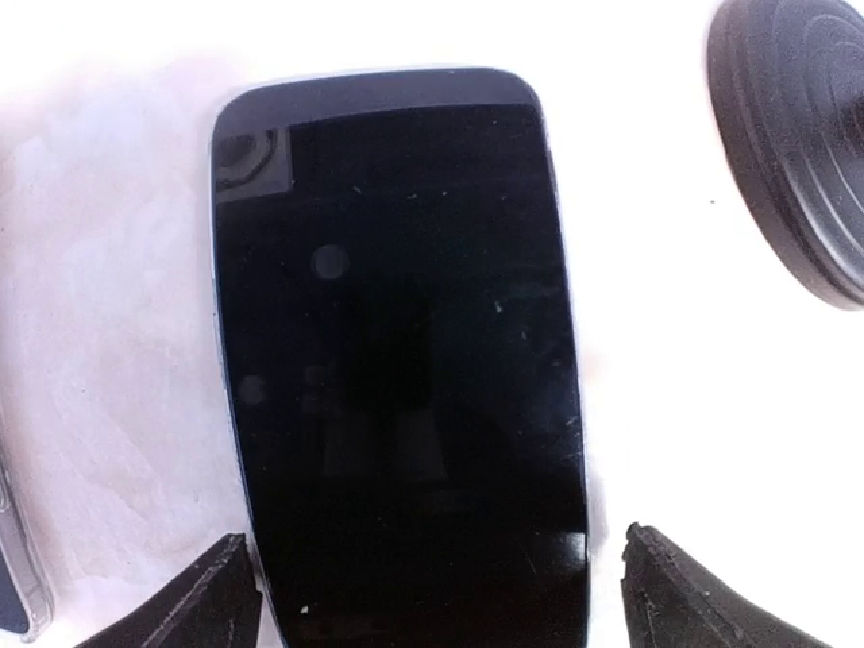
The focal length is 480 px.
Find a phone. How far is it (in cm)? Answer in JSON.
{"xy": [392, 269], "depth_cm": 9.0}
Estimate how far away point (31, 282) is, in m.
0.090
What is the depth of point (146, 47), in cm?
9.2
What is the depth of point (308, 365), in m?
0.088
